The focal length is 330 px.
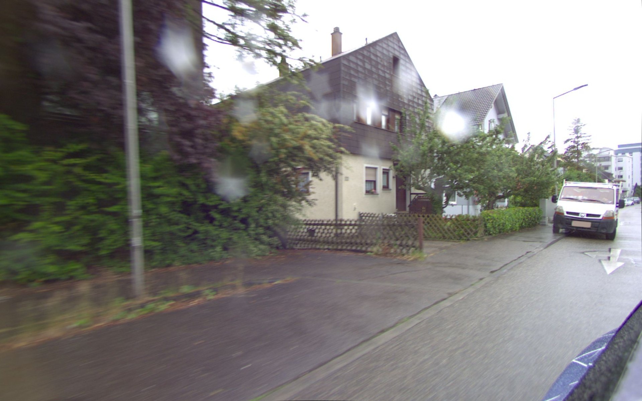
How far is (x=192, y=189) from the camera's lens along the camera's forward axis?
6282 mm

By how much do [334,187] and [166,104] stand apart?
9348 millimetres

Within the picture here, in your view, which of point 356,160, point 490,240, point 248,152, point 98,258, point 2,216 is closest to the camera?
point 2,216

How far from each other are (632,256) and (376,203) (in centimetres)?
870

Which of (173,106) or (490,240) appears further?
(490,240)

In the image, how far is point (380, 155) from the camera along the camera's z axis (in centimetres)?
1520

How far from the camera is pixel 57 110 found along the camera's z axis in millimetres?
5953

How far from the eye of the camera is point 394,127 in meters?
14.3

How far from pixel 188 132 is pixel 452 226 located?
9.52 m

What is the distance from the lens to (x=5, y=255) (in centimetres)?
455

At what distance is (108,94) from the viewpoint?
4.72 m

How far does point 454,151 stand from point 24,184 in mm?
12554

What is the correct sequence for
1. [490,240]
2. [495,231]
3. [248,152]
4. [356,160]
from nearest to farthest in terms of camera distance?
[248,152]
[490,240]
[495,231]
[356,160]

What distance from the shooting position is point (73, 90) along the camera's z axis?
14.2 feet

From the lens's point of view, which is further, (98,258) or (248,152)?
(248,152)

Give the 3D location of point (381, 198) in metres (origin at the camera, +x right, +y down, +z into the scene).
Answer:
(3.06, 0.09, 15.66)

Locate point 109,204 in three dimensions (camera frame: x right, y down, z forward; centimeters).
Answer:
(-354, 12, 566)

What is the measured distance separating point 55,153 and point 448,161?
11342 millimetres

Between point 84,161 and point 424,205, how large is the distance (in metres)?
13.8

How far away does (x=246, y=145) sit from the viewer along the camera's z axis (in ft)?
23.9

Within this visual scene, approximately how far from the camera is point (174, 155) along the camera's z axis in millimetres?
5753

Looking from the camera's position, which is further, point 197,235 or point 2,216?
point 197,235

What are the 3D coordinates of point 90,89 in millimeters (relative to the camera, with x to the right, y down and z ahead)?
(-2984, -1357, 4373)
